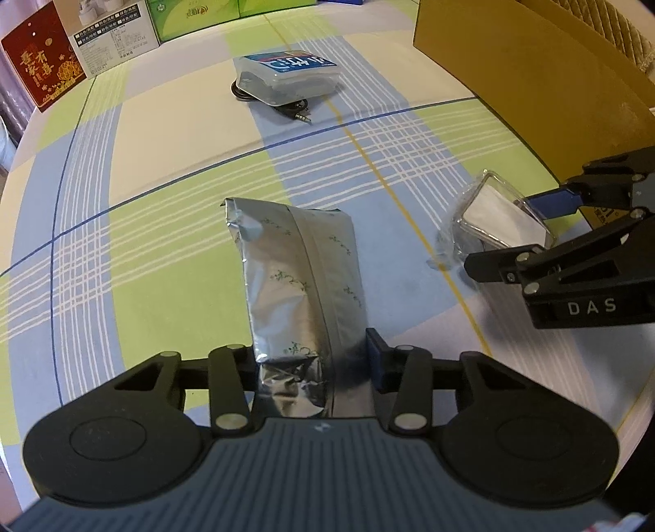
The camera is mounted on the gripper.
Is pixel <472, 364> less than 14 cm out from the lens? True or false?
True.

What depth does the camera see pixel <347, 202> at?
21.1 cm.

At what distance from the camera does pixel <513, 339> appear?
16.6 cm.

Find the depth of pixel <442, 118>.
25.3 cm.

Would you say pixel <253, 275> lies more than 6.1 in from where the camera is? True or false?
False.

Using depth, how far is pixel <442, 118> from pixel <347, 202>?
14.1 cm.

